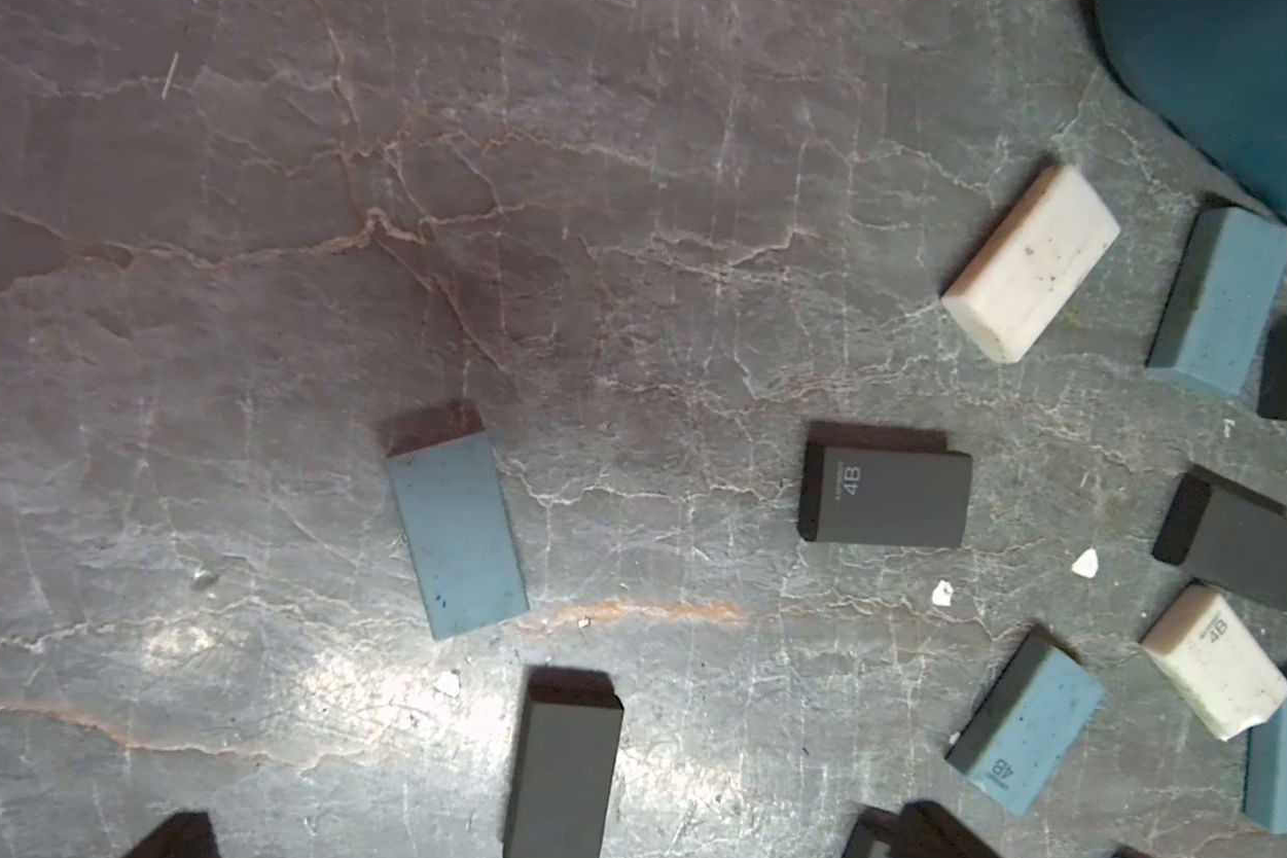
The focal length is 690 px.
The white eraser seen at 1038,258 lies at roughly 18.3 cm from the camera.
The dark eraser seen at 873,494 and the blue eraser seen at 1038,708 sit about 8.3 cm from each other.
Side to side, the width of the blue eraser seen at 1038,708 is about 2.6 cm.
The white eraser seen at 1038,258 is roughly 2.7 cm across.
